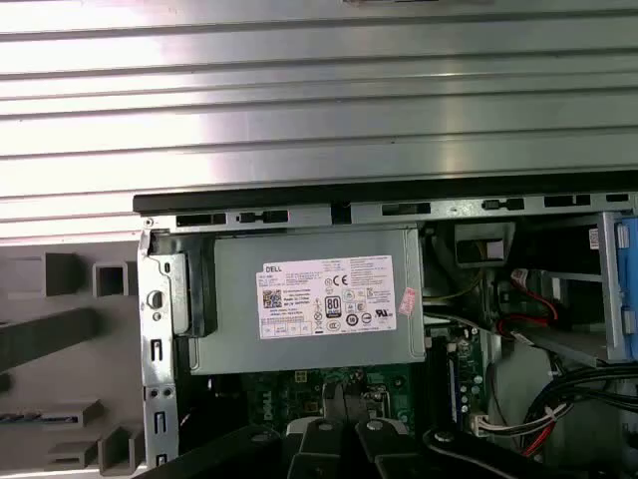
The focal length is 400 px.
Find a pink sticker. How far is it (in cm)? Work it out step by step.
Location: (409, 299)
Opposite edges: (404, 314), (412, 289)
Size in pixels = √((412 - 404)² + (314 - 289)²) = 26 px
True size ≈ 1.5 cm
Depth = focal length · true size / size in pixels = 400 · 1.5 / 26 = 23.1 cm
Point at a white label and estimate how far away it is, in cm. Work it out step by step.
Location: (337, 294)
Opposite edges: (258, 302), (394, 292)
Size in pixels = √((394 - 258)² + (302 - 292)²) = 136 px
True size ≈ 7.6 cm
Depth = focal length · true size / size in pixels = 400 · 7.6 / 136 = 22.4 cm
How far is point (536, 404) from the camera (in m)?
0.32
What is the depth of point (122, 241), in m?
0.37
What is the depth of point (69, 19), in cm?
38.4
